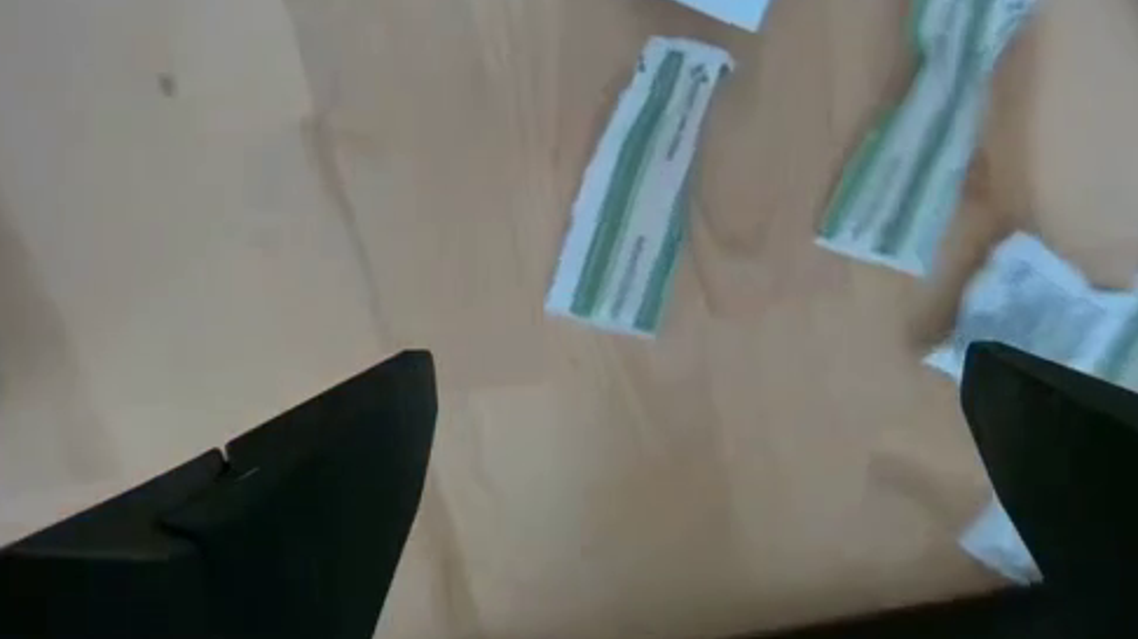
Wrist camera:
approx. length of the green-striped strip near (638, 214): 8.7 centimeters
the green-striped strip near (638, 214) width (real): 2.9 centimeters
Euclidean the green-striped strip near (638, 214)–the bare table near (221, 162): 11.6 centimeters
